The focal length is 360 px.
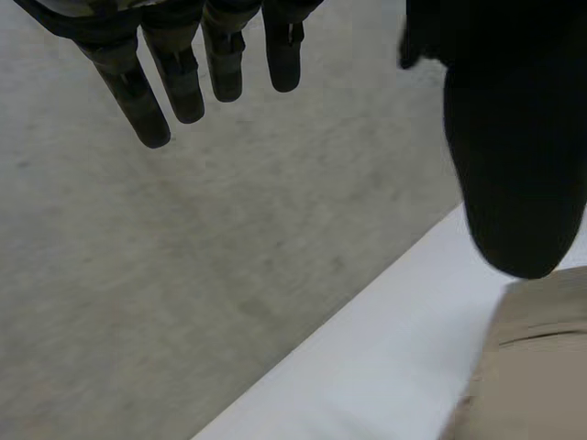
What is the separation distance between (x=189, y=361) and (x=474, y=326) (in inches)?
16.67

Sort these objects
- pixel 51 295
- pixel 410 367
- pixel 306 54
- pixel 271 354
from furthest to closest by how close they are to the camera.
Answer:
pixel 306 54 → pixel 271 354 → pixel 51 295 → pixel 410 367

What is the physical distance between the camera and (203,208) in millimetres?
621

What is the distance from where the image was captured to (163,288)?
1.895 ft

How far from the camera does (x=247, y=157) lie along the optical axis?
667mm

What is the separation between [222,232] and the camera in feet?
2.06

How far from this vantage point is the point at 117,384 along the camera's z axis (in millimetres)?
532

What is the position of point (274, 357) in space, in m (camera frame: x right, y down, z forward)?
(-0.034, 0.234, 0.624)

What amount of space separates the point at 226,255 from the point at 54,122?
34.1 centimetres

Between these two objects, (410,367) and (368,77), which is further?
(368,77)

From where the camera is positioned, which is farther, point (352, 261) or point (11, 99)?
point (352, 261)

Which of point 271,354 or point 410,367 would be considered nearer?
point 410,367

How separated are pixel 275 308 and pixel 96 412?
1.006ft

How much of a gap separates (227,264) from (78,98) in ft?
1.19

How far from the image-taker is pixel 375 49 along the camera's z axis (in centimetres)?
82.5

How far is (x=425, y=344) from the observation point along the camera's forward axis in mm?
402

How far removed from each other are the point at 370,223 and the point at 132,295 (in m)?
0.46

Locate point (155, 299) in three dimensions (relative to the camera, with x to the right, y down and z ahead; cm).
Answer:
(-22.1, 12.1, 57.0)

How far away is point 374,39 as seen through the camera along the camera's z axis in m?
0.83

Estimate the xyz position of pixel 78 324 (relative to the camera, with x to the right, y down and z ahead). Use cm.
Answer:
(-31.8, 14.9, 52.6)

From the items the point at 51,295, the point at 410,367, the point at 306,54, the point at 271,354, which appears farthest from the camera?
the point at 306,54

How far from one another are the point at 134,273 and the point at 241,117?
13.23 inches

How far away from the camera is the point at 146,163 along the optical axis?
599 millimetres
